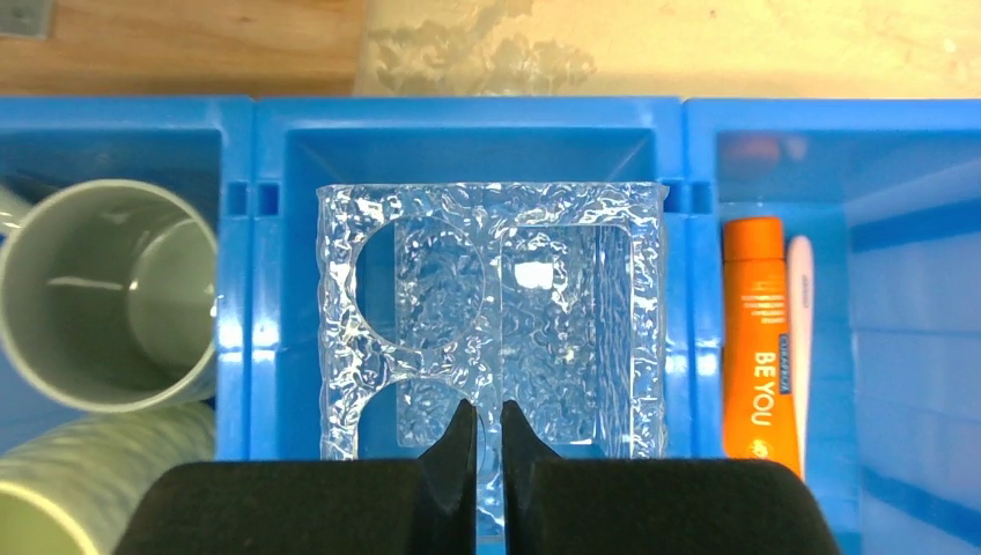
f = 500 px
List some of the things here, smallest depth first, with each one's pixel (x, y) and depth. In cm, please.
1. clear plastic organizer: [546, 297]; 14.8 cm
2. blue plastic bin: [305, 146]; 18.4 cm
3. blue plastic bin: [198, 149]; 18.7 cm
4. ceramic mug: [108, 294]; 23.3 cm
5. clear plastic organizer: [886, 195]; 25.5 cm
6. blue plastic bin: [886, 195]; 25.5 cm
7. orange toothpaste tube: [759, 416]; 26.4 cm
8. white toothbrush: [799, 259]; 27.8 cm

